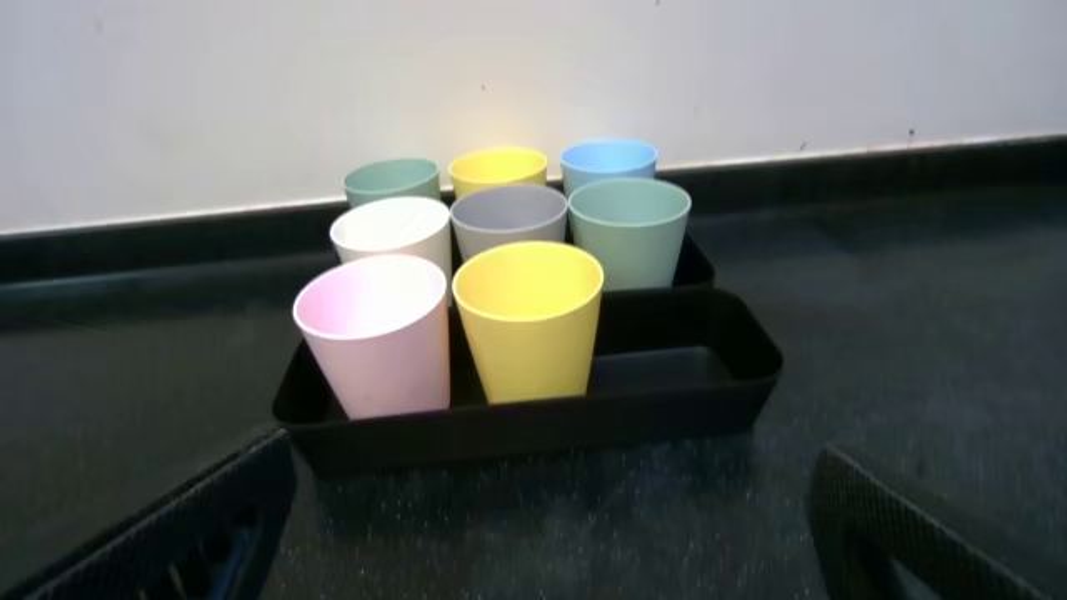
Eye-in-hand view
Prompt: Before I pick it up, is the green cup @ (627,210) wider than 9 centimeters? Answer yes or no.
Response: No.

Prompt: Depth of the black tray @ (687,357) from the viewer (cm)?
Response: 34.5 centimeters.

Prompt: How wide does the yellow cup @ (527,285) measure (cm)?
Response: 6.2 centimeters.

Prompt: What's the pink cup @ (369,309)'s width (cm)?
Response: 6.7 centimeters.

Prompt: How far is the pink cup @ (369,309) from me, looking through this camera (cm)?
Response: 28.6 centimeters.

